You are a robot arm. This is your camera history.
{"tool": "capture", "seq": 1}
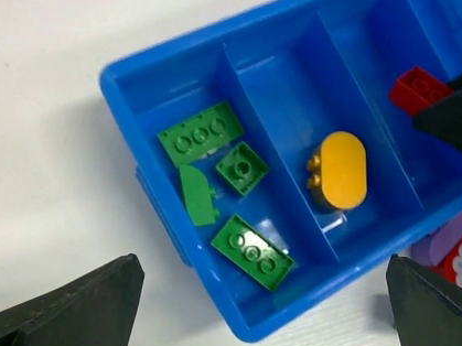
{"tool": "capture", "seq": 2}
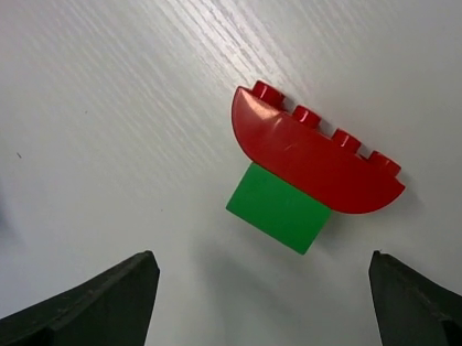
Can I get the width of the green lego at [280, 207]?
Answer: 19 mm
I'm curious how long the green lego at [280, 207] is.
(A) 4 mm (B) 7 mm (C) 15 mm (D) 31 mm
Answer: D
